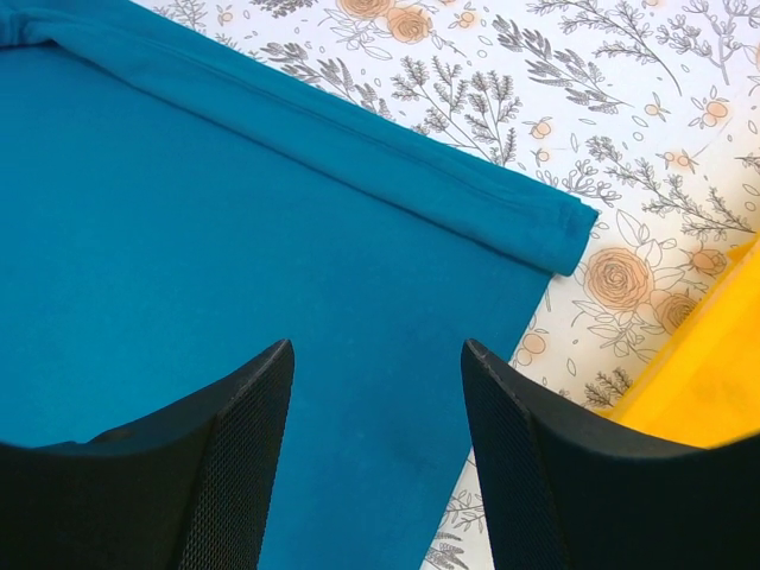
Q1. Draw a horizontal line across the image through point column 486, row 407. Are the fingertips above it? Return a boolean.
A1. True.

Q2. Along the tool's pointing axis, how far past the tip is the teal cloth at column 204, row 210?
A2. That'd be 0.143m.

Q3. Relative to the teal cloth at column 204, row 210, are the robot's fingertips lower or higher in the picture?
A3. In the picture, the robot's fingertips appear lower than the teal cloth at column 204, row 210.

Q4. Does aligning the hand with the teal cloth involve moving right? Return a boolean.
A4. False

